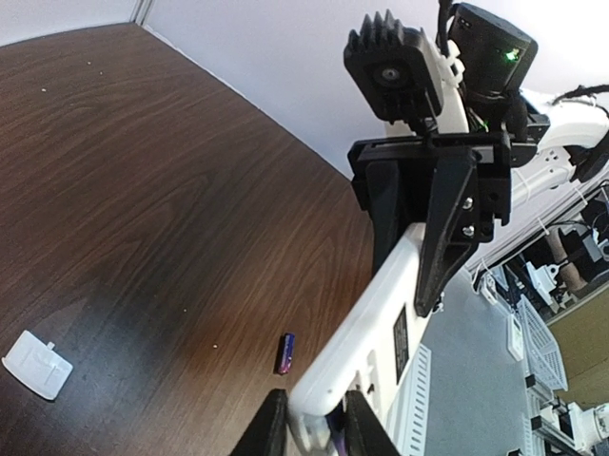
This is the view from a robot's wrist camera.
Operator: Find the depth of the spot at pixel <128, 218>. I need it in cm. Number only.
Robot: 28.5
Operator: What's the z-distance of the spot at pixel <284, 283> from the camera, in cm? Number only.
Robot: 36.1
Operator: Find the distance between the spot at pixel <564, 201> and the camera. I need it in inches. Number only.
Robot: 21.6
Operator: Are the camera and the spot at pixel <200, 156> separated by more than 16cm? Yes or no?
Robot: Yes.
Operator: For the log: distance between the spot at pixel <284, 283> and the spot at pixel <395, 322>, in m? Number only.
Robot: 0.256
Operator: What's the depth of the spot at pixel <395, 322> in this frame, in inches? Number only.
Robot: 4.5
